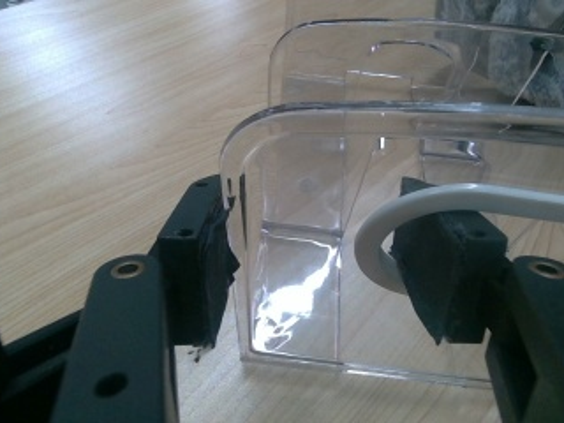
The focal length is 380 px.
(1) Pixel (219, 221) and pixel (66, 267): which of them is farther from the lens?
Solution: pixel (66, 267)
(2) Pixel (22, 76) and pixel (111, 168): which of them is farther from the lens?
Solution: pixel (22, 76)
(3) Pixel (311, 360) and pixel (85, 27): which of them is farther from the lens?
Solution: pixel (85, 27)
